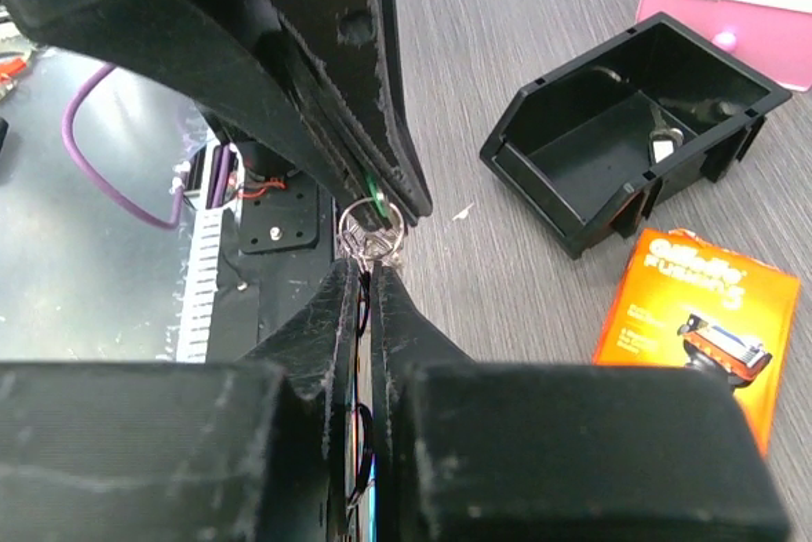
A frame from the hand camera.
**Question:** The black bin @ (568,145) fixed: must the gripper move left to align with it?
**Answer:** nope

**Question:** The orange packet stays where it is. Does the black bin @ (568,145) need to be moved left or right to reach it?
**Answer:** right

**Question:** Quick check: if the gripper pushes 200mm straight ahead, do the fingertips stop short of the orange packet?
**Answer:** nope

